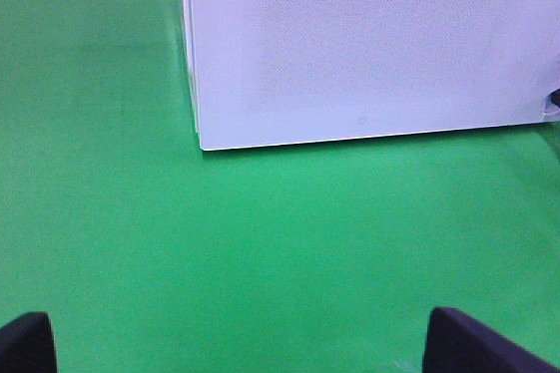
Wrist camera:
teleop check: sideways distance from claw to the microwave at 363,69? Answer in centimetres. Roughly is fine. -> From here, 13 centimetres right.
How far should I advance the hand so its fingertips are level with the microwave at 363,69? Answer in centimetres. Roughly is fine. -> 41 centimetres or so.
